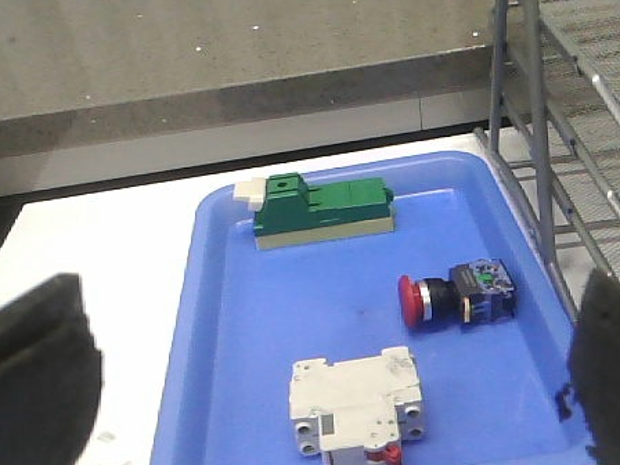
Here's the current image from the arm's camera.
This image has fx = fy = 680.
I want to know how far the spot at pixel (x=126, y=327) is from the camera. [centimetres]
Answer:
54.3 centimetres
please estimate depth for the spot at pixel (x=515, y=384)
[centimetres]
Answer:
43.4 centimetres
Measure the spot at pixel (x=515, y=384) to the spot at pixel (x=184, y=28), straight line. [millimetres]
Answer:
573 millimetres
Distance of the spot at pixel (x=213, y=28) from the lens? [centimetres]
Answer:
78.7 centimetres
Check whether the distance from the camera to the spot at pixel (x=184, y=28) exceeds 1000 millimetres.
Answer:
no
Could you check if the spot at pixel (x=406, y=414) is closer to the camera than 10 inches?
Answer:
no
